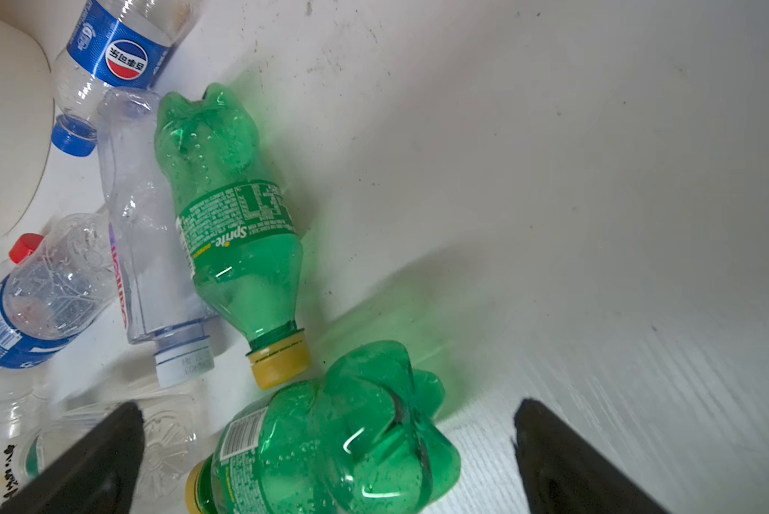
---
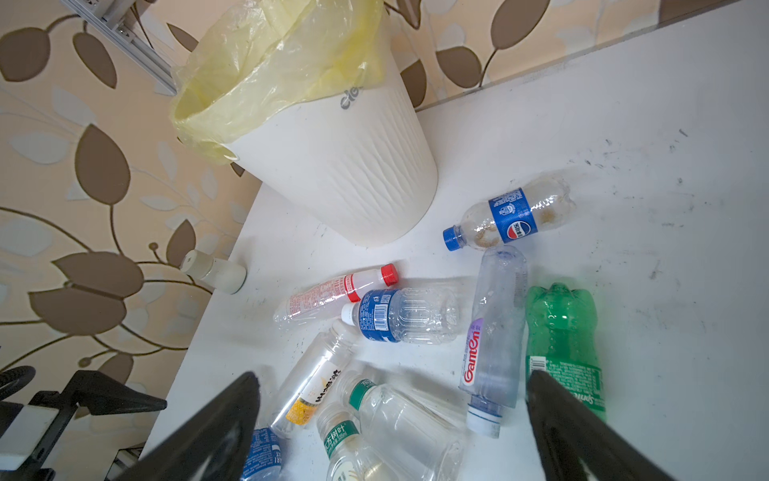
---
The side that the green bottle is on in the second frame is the right.
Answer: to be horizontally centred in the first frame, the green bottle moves right.
